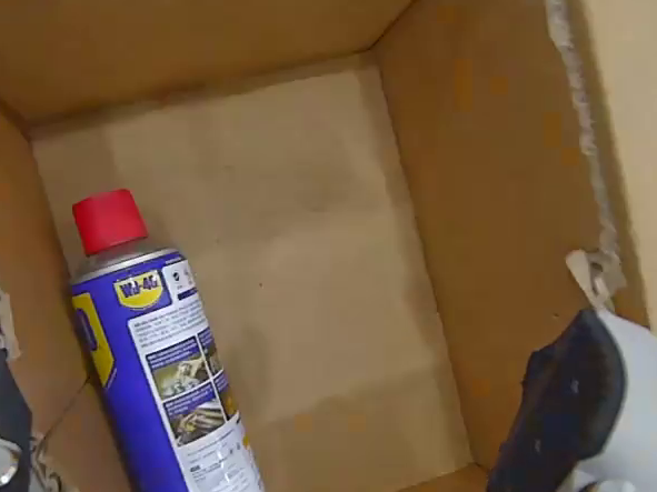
the red cap seen at (111, 222) aperture needed	0.031m
